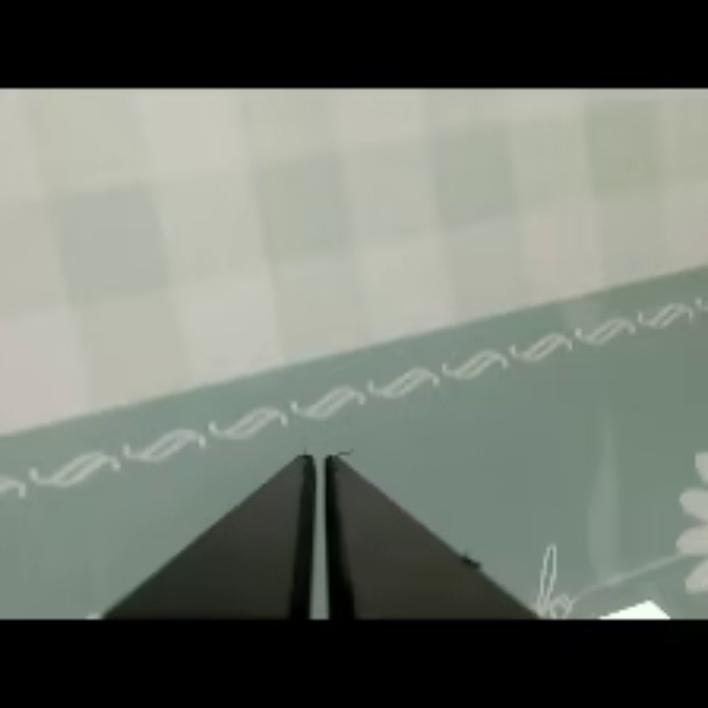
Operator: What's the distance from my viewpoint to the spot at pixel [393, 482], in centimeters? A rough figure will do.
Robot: 34 centimeters
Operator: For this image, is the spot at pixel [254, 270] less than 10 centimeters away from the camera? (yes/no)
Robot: no
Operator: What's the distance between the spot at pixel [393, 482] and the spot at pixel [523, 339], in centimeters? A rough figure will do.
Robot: 9 centimeters
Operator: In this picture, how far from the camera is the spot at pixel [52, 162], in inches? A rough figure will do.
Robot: 11 inches
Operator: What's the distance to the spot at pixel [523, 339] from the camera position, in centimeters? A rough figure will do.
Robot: 35 centimeters
